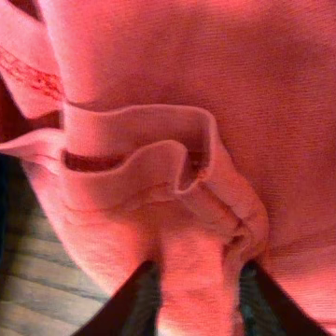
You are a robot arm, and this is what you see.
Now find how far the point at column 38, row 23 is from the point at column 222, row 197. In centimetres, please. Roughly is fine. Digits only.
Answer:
7
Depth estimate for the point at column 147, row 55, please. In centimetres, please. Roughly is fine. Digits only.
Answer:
8
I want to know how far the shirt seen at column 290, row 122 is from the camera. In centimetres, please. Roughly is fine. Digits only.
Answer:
8
